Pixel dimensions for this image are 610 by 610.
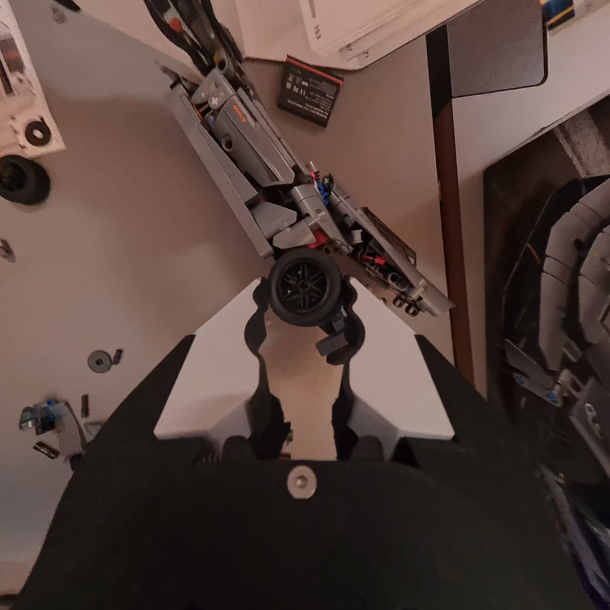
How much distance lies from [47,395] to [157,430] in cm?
32.9

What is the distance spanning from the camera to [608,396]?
0.164 m

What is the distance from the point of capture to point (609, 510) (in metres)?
0.169

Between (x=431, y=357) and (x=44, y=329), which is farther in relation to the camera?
(x=44, y=329)

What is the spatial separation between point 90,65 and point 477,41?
1.214 feet

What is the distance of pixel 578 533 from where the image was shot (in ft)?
0.632

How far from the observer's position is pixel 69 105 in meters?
0.245

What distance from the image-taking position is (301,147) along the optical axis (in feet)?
0.834

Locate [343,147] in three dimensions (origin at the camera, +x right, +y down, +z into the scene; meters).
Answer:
(0.038, -0.156, 0.255)

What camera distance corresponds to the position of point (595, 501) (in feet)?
0.581

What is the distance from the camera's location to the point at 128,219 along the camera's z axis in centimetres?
25.8

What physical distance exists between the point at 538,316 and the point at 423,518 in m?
0.240

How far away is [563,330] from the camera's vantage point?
7.49 inches

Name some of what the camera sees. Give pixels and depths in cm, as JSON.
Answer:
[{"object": "model", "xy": [251, 171], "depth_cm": 14.5}, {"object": "black card", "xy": [310, 91], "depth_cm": 23.8}, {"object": "black wheel", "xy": [303, 287], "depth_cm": 14.5}]

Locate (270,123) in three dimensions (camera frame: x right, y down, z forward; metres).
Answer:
(-0.019, -0.098, 0.138)

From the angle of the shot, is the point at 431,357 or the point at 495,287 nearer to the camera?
the point at 431,357

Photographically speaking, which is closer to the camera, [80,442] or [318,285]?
[318,285]

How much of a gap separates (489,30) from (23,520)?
0.709 meters
